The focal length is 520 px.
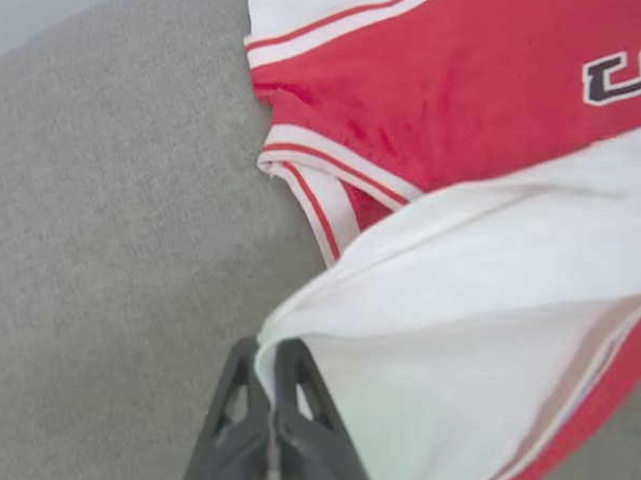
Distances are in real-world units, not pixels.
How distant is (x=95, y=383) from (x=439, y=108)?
213 millimetres

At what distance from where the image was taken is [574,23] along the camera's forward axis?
0.252 meters

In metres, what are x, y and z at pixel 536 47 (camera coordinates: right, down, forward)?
(0.099, -0.089, 0.253)

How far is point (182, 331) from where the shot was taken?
24.9 cm

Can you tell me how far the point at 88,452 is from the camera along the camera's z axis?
23.5 centimetres

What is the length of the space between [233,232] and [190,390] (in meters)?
0.080

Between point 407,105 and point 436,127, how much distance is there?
18mm

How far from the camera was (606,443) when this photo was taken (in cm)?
20.9

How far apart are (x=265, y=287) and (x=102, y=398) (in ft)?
0.322

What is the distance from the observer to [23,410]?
0.246 m

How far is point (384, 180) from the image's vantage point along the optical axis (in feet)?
0.765

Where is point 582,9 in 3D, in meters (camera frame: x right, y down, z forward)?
(0.120, -0.107, 0.253)

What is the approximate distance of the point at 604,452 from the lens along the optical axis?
20.8 cm

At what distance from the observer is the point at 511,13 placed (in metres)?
0.259

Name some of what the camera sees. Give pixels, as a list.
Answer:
- white sleeve (532, 255)
